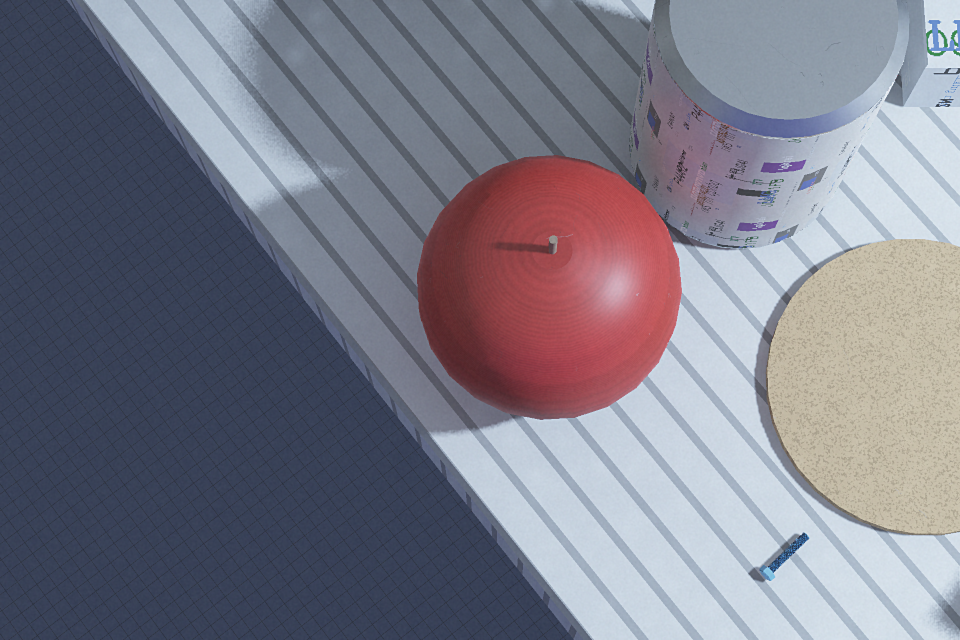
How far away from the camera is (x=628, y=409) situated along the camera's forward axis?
59.7cm

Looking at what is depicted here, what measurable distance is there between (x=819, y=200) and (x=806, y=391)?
0.064 meters

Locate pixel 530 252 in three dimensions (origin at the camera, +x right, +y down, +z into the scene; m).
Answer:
(0.015, -0.020, 0.532)

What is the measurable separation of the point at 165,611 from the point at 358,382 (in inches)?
9.15

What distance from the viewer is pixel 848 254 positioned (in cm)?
60.7

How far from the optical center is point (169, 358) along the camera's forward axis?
56.49 inches

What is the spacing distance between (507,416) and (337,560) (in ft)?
2.678

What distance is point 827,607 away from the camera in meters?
0.579

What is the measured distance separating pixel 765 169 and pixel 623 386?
7.9 centimetres

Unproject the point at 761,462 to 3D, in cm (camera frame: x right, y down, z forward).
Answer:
(9.3, 4.7, 59.2)

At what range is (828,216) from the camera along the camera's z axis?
0.615 m

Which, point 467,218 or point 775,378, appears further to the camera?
point 775,378

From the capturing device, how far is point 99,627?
1377 millimetres

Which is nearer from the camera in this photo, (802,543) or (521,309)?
(521,309)

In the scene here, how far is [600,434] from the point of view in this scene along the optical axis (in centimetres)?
59.5

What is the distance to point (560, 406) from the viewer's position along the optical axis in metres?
0.550

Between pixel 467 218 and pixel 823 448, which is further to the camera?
pixel 823 448

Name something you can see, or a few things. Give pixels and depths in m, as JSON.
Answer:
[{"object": "bolt", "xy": [783, 557], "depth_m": 0.580}]
